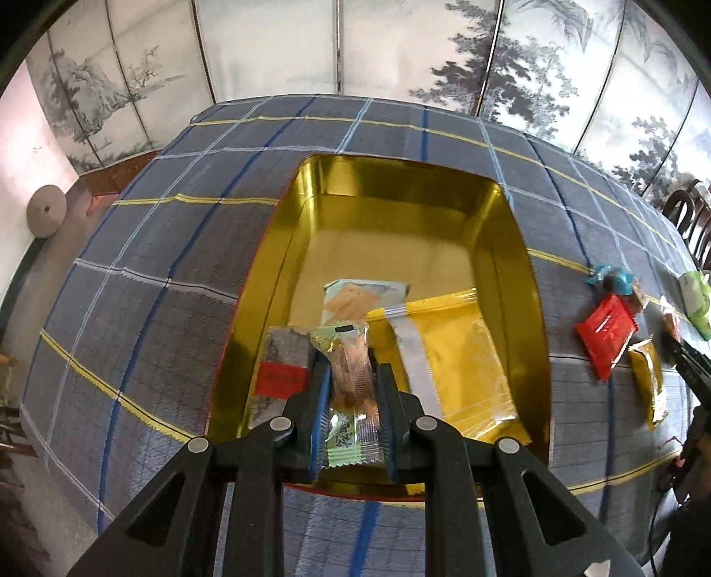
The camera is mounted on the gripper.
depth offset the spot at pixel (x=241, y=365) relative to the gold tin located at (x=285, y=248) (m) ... -0.060
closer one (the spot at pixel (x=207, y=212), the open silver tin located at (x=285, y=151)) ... no open silver tin in view
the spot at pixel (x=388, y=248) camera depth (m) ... 0.219
